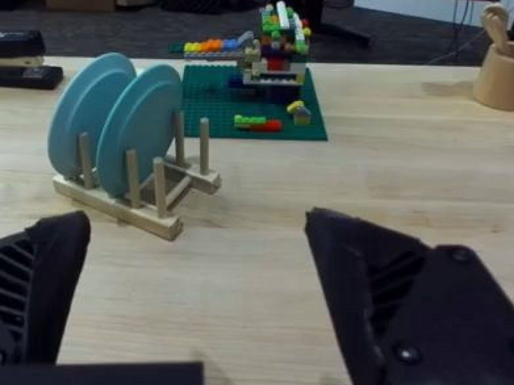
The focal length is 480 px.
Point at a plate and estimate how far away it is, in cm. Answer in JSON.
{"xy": [100, 82], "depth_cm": 37.5}
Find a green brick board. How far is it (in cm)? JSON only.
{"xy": [213, 101], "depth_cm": 55.2}
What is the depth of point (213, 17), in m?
3.053
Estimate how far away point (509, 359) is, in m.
0.104
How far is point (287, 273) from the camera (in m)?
0.363
